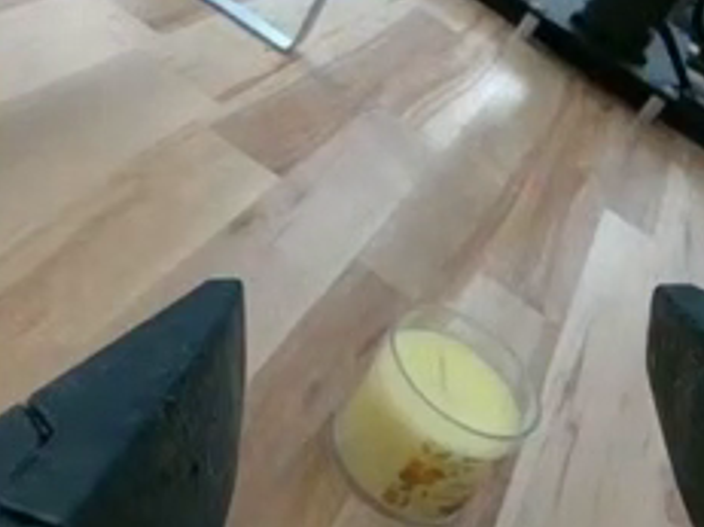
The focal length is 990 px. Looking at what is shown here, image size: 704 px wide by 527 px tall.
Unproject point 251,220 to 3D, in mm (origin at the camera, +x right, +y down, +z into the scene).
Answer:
(-39, -17, 389)

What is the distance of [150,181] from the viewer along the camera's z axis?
0.38 meters

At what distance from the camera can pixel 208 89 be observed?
45.0 centimetres

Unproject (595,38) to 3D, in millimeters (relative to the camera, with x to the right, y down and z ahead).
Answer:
(196, -182, 781)

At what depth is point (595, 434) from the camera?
0.39 metres

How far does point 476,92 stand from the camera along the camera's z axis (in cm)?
60.5

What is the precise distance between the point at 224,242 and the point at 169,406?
29.3cm

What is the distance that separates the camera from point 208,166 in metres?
0.40

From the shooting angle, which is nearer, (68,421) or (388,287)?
(68,421)

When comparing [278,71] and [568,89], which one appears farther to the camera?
[568,89]

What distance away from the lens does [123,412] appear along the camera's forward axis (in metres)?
0.08

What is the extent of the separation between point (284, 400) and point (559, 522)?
0.338 feet

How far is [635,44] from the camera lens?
770mm

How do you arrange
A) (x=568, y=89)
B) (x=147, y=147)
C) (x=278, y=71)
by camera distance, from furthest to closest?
(x=568, y=89), (x=278, y=71), (x=147, y=147)

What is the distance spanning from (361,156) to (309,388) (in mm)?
164

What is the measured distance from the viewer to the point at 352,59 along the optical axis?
0.55 m

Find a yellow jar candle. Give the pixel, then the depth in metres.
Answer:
(437, 421), 0.292 metres

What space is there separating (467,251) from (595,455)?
110 millimetres
